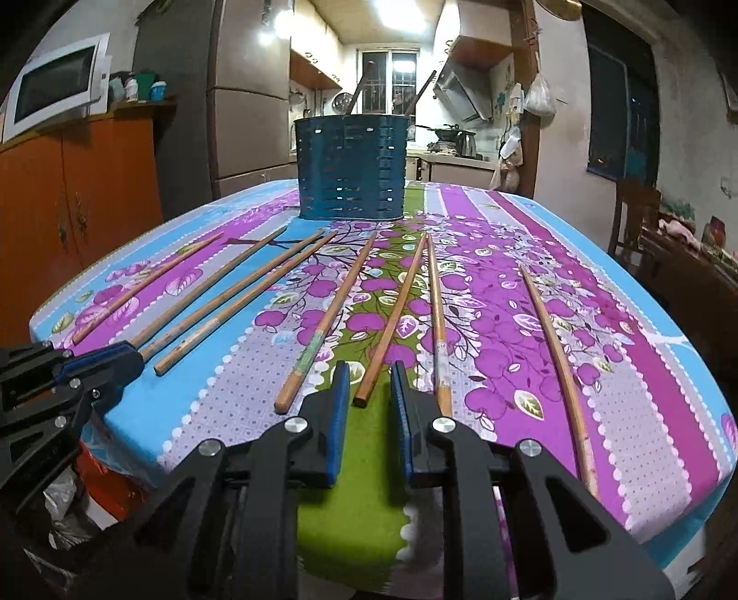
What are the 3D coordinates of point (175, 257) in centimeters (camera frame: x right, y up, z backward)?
(-23.4, 5.8, -27.7)

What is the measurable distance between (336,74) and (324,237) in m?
3.306

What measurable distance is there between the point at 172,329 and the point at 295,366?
101 mm

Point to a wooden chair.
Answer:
[632,217]

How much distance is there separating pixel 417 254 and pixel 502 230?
178 mm

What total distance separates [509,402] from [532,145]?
5.284 feet

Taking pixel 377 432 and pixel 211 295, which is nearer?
pixel 377 432

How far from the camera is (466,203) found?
0.494 metres

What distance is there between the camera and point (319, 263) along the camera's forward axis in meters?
0.246

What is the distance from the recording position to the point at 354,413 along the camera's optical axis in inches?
4.58

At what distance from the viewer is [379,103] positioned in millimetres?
2924

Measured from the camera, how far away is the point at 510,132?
1286mm

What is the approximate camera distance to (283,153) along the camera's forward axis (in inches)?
46.95

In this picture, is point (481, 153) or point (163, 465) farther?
point (481, 153)

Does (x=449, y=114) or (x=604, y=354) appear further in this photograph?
(x=449, y=114)

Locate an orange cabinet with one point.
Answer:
(78, 193)

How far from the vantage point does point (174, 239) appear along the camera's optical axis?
1.107 feet

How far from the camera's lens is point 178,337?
0.512ft

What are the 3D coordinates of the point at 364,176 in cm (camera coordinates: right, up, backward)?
(-0.8, 16.3, -33.0)
